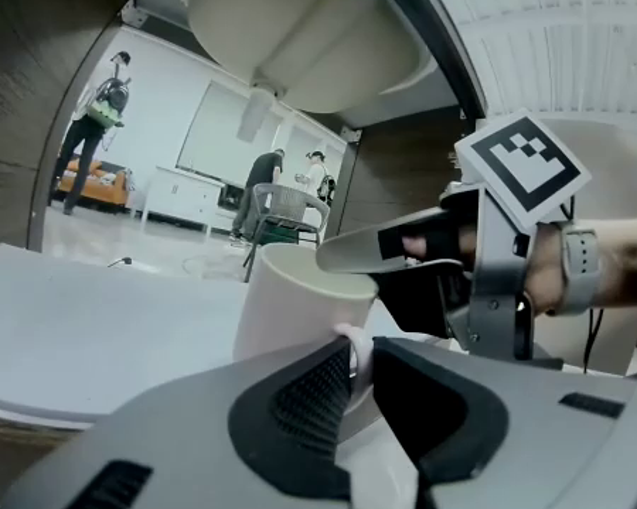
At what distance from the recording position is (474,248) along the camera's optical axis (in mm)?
106

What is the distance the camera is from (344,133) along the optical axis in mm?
661

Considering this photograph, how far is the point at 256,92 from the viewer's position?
30.5 cm

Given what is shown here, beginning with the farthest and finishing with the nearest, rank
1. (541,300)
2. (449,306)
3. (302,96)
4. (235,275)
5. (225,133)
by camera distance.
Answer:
1. (225,133)
2. (235,275)
3. (302,96)
4. (449,306)
5. (541,300)

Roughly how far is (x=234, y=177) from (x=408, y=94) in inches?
155.06

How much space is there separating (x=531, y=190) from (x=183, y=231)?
3466mm

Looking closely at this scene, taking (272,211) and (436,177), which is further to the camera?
(272,211)

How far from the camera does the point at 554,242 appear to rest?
7.7 centimetres

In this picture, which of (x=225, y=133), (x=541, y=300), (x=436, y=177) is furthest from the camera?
(x=225, y=133)

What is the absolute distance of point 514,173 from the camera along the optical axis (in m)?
0.080

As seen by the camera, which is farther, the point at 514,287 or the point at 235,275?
the point at 235,275

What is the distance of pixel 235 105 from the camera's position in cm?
337.5

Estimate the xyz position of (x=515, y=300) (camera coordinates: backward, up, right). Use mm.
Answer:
(-89, -28, 108)

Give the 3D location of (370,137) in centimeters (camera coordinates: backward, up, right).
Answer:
(-61.1, 37.5, 15.7)

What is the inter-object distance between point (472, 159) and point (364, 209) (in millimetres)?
510

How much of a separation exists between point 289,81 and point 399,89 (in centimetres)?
29.7

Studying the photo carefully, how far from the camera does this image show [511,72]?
1423mm

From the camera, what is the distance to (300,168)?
4.472 meters

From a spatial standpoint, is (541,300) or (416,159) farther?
(416,159)

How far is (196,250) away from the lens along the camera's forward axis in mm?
1719

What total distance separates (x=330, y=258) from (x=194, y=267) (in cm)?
129.3

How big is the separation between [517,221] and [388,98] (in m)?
0.562

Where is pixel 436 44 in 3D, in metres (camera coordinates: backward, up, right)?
(-0.201, 0.315, 0.164)
